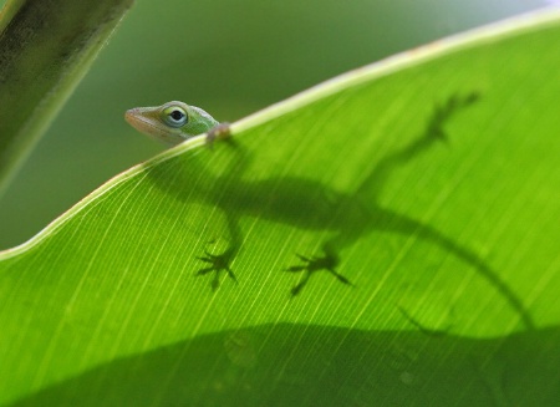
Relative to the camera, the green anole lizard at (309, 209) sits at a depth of nine inches.
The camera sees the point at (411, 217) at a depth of eight inches.
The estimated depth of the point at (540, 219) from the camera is eight inches.
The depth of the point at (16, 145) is nine inches.
